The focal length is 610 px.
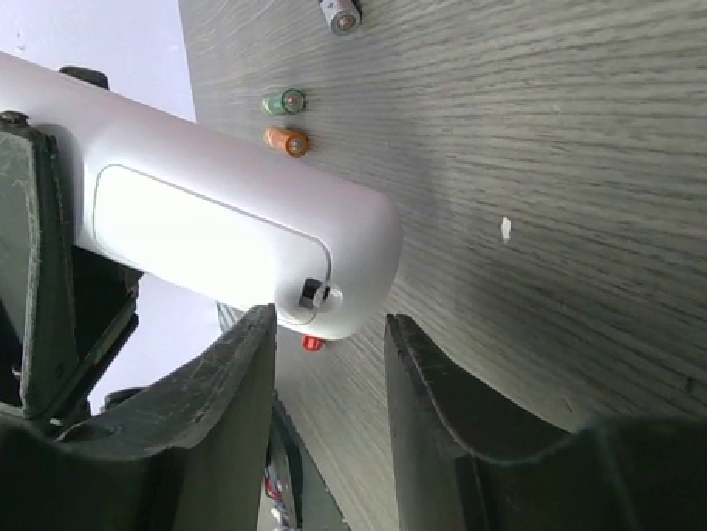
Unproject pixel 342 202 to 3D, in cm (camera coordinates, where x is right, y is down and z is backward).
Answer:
(-0.3, -1.5, -14.4)

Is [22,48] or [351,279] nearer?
[351,279]

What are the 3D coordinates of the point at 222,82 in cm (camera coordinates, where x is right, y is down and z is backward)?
(-9.7, -13.5, -44.3)

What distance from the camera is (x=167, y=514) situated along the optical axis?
0.186 feet

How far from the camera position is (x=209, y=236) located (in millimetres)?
144

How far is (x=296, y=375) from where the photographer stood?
37.8cm

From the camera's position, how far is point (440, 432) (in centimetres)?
7.7

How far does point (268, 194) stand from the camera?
14.2 cm

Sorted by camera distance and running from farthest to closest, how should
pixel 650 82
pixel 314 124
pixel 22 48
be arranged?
pixel 22 48 → pixel 314 124 → pixel 650 82

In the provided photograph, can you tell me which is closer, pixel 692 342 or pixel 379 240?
pixel 692 342

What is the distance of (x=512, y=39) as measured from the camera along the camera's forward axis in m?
0.113

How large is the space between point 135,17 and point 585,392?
2.238 ft

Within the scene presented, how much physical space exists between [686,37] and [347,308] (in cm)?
9.2

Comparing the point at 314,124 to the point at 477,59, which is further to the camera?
the point at 314,124

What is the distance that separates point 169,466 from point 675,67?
8.0 cm

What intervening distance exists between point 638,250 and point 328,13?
12.2 cm

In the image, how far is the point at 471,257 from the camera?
0.144 m

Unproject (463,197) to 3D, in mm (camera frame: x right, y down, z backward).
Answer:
(26, -16, -142)

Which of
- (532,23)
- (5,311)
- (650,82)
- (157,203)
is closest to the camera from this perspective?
(650,82)

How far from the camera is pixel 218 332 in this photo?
80.2 centimetres

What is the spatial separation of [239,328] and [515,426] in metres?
0.067

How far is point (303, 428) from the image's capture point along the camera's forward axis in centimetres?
38.2

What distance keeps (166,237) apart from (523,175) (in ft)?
0.277
